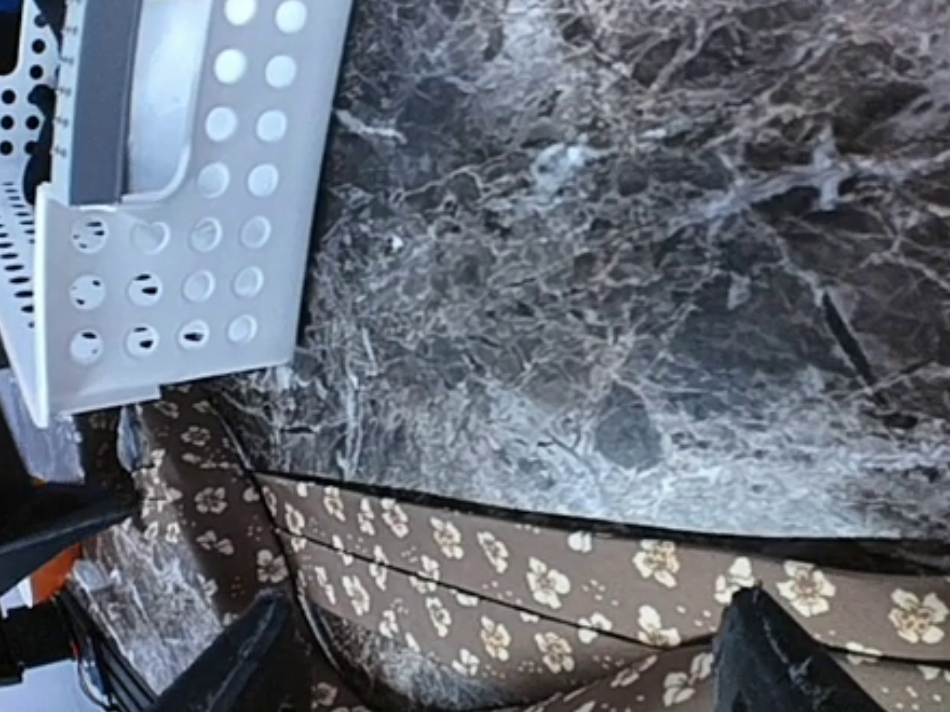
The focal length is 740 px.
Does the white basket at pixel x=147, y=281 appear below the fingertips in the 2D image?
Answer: no
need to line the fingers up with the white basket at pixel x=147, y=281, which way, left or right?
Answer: left
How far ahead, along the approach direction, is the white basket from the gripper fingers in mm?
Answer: 91
